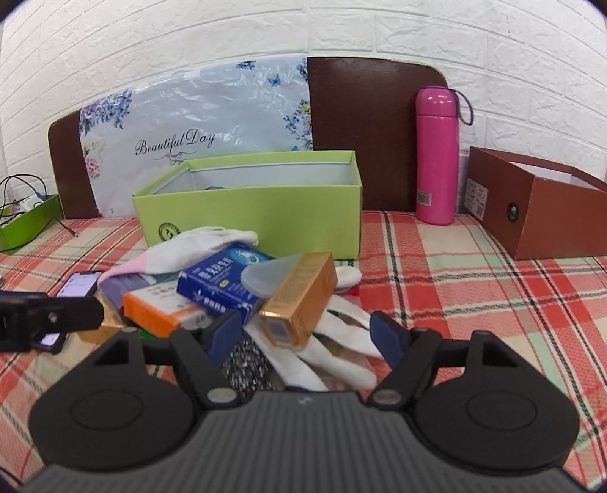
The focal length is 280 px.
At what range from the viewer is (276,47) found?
361 mm

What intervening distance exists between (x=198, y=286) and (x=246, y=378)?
0.069 metres

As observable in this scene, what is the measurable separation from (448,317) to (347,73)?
35.0cm

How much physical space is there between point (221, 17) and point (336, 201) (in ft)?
1.243

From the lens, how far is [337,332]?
0.190m

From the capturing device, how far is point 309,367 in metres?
0.176

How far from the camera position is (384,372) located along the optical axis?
0.191 metres

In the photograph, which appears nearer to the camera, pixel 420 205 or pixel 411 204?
pixel 420 205

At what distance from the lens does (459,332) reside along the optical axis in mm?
217

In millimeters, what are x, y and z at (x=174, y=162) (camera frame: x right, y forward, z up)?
(-232, 448, 151)

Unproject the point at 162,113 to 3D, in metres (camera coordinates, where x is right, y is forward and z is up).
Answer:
(-0.247, 0.403, 0.232)

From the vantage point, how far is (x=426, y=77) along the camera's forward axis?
0.340 meters

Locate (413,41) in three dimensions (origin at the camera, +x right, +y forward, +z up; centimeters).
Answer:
(16.9, 32.9, 32.2)

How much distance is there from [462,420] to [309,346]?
14.3 centimetres

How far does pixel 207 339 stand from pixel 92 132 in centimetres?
58.3

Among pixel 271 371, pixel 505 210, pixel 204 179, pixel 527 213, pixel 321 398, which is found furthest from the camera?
pixel 204 179

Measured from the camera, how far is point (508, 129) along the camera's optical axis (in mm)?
370

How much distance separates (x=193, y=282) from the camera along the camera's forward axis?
0.181 metres

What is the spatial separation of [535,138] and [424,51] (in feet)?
0.875

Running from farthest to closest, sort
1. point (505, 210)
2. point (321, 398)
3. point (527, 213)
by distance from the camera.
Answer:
point (505, 210), point (527, 213), point (321, 398)

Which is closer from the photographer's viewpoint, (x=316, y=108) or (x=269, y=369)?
(x=269, y=369)

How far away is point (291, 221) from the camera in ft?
0.976
